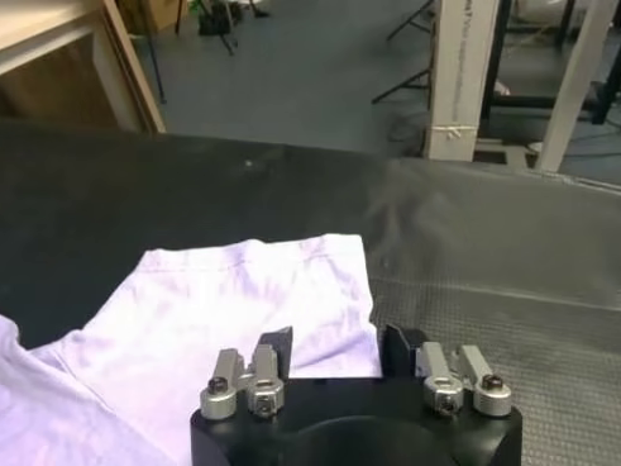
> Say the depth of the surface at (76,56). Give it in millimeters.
1038 millimeters
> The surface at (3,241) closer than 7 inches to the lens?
no
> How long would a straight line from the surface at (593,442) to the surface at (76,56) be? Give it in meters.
1.229 meters
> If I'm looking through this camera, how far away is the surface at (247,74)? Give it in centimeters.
271.6 centimeters
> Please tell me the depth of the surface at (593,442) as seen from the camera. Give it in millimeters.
177 millimeters
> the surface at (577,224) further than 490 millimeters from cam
no
